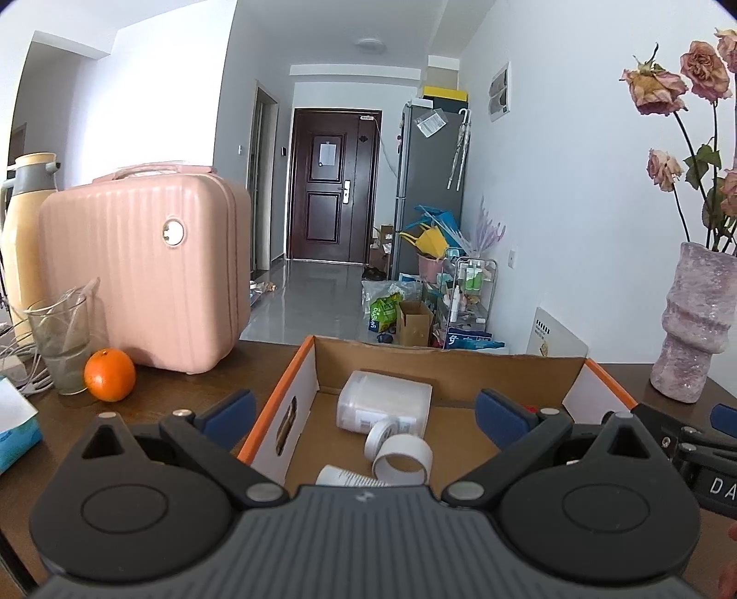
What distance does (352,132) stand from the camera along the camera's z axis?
13.677ft

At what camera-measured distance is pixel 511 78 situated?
1572 mm

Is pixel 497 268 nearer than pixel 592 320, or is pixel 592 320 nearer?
pixel 592 320

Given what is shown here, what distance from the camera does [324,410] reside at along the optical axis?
35.0cm

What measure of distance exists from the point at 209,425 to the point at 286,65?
4705mm

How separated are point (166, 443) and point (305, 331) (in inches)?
97.75

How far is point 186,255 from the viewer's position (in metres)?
0.321

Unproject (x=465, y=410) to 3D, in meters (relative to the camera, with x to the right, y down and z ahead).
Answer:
(0.111, 0.117, 0.367)

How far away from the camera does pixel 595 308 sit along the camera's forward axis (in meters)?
0.963

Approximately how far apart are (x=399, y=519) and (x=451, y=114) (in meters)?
3.075

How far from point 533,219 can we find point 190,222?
5.027ft

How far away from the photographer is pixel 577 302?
1.074 meters

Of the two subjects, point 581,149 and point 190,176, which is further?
point 581,149

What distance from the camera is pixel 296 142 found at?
4212 millimetres

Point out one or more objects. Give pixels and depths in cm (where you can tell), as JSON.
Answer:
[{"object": "pink suitcase", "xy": [146, 273], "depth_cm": 32.3}, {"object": "white paper cup", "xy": [345, 477], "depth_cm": 22.8}, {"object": "glass", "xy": [62, 340]}, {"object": "cream thermos", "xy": [28, 215]}, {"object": "tissue pack", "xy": [13, 429]}, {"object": "open cardboard box", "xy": [305, 397], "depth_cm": 32.8}]

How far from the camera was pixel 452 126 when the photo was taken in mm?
2568

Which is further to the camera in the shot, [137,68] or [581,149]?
[137,68]

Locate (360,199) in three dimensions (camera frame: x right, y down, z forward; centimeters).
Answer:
(-8.4, -144.1, 446.2)
